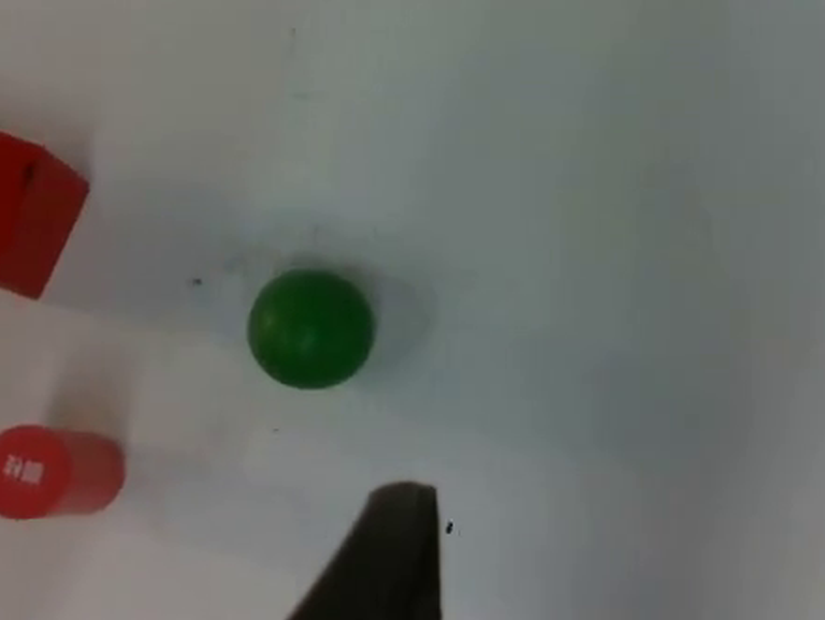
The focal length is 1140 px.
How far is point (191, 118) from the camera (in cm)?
45.0
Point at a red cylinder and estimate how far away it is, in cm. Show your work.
Location: (38, 471)
Edges: (51, 429), (51, 514)
Size in the image = 514 - 429 = 85 px
True size ≈ 2.6 cm
Depth = focal length * true size / size in the image = 1140 * 2.6 / 85 = 34.9 cm
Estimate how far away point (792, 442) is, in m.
0.422
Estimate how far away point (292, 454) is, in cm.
41.8
